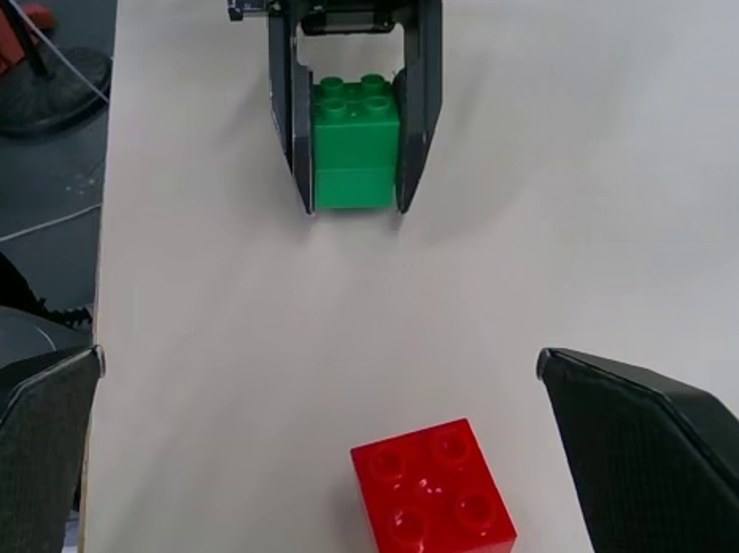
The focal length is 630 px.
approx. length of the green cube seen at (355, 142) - 48 mm.
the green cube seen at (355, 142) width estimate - 30 mm.
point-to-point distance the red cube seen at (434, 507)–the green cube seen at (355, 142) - 131 mm.
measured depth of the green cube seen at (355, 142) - 222 mm.
